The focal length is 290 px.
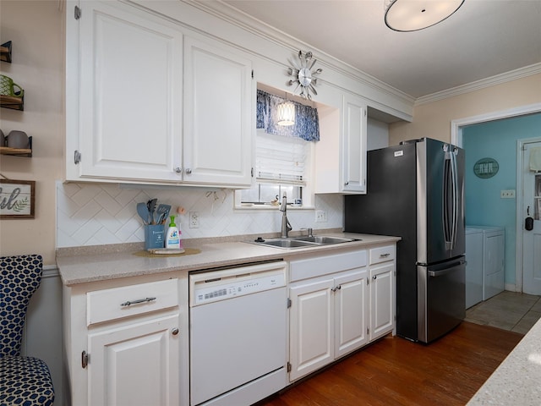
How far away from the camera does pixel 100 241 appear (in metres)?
1.73

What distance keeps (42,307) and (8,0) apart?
163 centimetres

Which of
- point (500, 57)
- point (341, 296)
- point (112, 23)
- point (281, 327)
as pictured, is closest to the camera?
point (112, 23)

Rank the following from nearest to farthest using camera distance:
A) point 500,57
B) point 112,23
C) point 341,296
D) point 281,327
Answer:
point 112,23
point 281,327
point 341,296
point 500,57

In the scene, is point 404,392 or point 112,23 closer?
point 112,23

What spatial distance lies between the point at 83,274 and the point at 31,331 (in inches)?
27.6

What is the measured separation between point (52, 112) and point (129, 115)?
1.51 feet

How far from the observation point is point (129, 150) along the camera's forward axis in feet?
5.14

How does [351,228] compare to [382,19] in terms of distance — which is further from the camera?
[351,228]

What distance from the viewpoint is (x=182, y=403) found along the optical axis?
4.71 feet

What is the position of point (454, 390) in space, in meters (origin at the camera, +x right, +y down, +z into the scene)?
(1.21, 1.24, 1.92)

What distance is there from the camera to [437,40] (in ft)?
7.70

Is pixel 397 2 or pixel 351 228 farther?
pixel 351 228

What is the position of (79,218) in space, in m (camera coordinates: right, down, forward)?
(-1.10, 0.09, 1.67)

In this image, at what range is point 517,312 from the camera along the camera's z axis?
3.34 m

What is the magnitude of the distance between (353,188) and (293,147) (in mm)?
708

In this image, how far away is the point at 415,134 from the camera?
3740 millimetres

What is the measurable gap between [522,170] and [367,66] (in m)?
3.05

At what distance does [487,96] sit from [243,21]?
9.08ft

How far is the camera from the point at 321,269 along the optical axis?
206cm

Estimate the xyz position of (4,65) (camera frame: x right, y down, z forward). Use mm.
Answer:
(-1375, -711, 1508)

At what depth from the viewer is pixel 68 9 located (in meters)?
1.39

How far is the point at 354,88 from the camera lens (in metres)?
2.92
